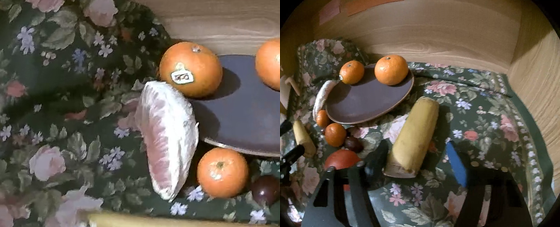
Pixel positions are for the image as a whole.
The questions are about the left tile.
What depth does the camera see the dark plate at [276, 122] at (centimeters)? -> ~20.8cm
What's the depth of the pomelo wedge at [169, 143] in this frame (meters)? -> ~0.165m
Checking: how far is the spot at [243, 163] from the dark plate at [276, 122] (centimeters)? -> ~8.6cm
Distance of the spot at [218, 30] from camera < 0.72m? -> Yes
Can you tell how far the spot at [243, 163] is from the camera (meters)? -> ~0.148m
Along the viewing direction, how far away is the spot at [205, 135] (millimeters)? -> ~189mm
